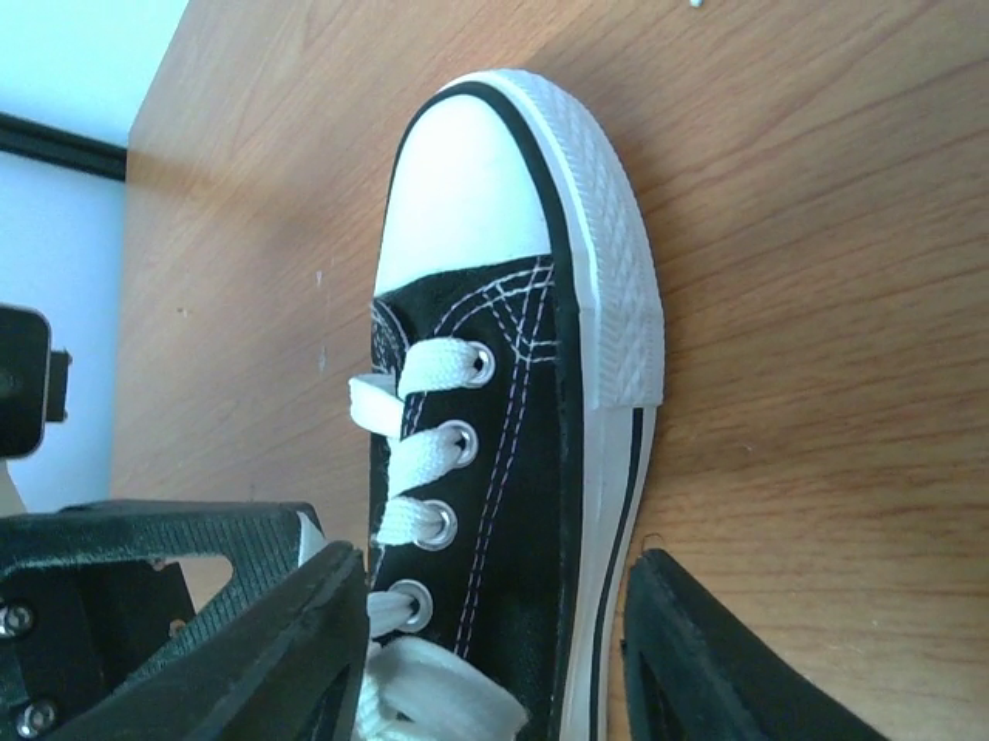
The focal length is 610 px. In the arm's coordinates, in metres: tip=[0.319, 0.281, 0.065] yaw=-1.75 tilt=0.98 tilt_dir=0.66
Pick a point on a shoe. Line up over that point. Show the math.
Shoe: at (510, 397)
Spot straight below the gripper: (689, 548)
Error right in the image ≈ -0.019 m
Error up in the image ≈ 0.032 m
Image right, in the arm's axes = (cos(yaw), sin(yaw)) = (cos(-1.75), sin(-1.75)) = (-0.178, -0.984)
Image up, in the arm's axes = (-sin(yaw), cos(yaw)) = (0.984, -0.178)
Move = error right × image right + error up × image up = -0.019 × (-0.178, -0.984) + 0.032 × (0.984, -0.178) = (0.035, 0.013) m
Target = tip + move = (0.319, 0.281) + (0.035, 0.013) = (0.354, 0.294) m
Distance to move = √(0.035² + 0.013²) = 0.037 m
Already lined up (within 0.02 m)? 0.037 ≥ 0.02, so no
